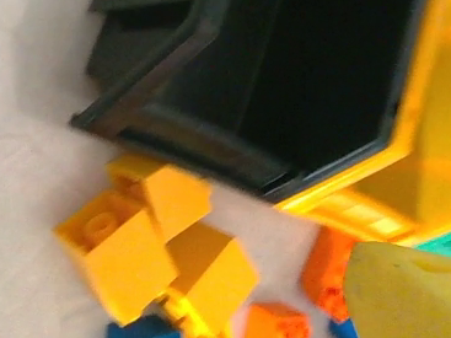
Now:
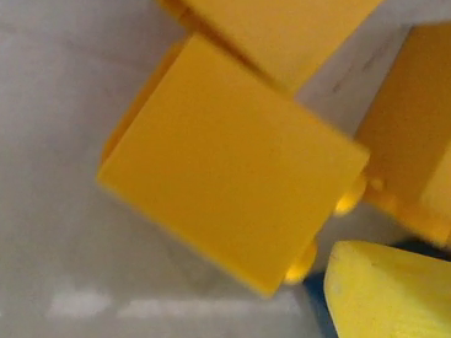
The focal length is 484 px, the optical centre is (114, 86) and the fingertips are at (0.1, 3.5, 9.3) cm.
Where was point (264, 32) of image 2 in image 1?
[168, 216]
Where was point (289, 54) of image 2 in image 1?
[169, 224]
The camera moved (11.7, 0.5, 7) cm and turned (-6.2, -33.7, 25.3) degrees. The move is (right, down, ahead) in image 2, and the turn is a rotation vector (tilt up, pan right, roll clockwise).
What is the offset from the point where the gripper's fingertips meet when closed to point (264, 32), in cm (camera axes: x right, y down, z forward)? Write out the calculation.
Match in image 1: (168, 216)
Lens distortion: small
With the camera's turn undone = (168, 216) rotated by (6.2, 33.7, -25.3) degrees = (567, 72)
Parallax in x = 567 - 264 = 303 px
Pixels from centre = 567 - 114 = 453 px
Depth = (focal length * move right - pixels from centre * move ahead) / parallax = (484 * 11.7 - 453 * 7) / 303 = (5662.8 - 3171) / 303 = 2491.8 / 303 = 8.2 cm
Right of the camera = (x - centre x) * depth / focal length = (264 - 114) * 8.2 / 484 = 2.5 cm
Down from the camera = (y - centre y) * depth / focal length = (32 - 86) * 8.2 / 484 = -0.9 cm
From the fingertips = (right, down, depth) - fingertips = (2.5, -0.9, 8.2) - (0.1, 3.5, 9.3) = (2.4, -4.4, -1.1) cm
Would the fingertips close on that exact spot? no
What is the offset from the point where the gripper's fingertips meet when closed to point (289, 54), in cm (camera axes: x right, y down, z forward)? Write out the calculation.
Match in image 1: (169, 224)
Lens distortion: small
With the camera's turn undone = (169, 224) rotated by (6.2, 33.7, -25.3) degrees = (574, 81)
Parallax in x = 574 - 289 = 285 px
Pixels from centre = 574 - 114 = 460 px
Depth = (focal length * move right - pixels from centre * move ahead) / parallax = (484 * 11.7 - 460 * 7) / 285 = (5662.8 - 3220) / 285 = 2442.8 / 285 = 8.6 cm
Right of the camera = (x - centre x) * depth / focal length = (289 - 114) * 8.6 / 484 = 3.1 cm
Down from the camera = (y - centre y) * depth / focal length = (54 - 86) * 8.6 / 484 = -0.6 cm
From the fingertips = (right, down, depth) - fingertips = (3.1, -0.6, 8.6) - (0.1, 3.5, 9.3) = (3.0, -4.1, -0.7) cm
Would the fingertips close on that exact spot? no
